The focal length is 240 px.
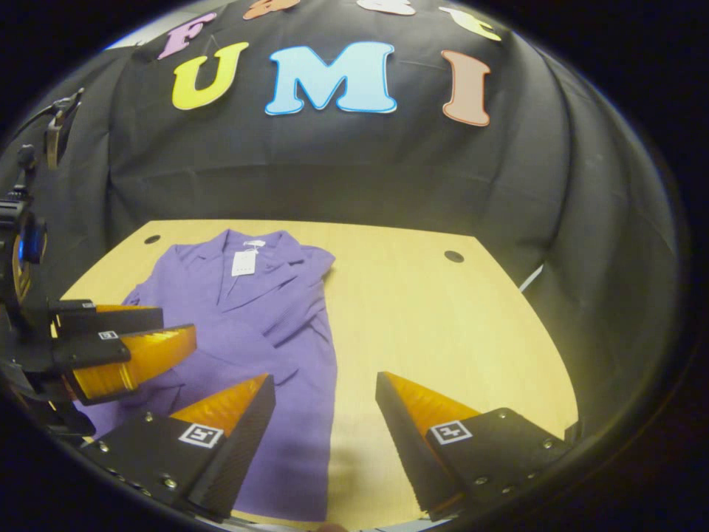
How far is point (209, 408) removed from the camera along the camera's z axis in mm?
80

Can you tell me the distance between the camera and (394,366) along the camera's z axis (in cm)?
28.9

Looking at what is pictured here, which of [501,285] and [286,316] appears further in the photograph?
[501,285]

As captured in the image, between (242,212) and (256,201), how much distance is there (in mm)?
66

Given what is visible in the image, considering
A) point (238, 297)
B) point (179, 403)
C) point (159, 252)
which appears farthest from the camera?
point (159, 252)

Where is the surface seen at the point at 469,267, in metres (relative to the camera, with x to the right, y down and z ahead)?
(0.280, 0.003, 0.528)

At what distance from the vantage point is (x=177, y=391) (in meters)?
0.190

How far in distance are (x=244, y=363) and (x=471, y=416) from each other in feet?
0.834

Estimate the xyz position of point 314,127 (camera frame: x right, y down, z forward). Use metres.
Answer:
(-0.093, -0.416, 0.519)

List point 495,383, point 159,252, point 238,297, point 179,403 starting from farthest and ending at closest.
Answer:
point 159,252 > point 238,297 > point 495,383 > point 179,403

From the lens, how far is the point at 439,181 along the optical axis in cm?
60.4

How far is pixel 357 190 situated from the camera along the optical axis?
625 millimetres

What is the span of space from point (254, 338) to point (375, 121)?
2.001 feet

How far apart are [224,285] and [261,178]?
395 millimetres

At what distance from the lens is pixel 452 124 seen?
1.647 ft

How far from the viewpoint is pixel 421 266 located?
0.514 m

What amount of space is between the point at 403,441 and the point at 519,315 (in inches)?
17.35

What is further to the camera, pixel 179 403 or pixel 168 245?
pixel 168 245

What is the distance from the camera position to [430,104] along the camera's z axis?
46.8cm

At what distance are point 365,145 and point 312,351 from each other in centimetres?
55.7

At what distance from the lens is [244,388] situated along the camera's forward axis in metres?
0.113

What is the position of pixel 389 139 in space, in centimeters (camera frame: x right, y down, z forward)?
(10.2, -37.6, 53.7)

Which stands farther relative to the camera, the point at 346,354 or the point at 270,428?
the point at 346,354
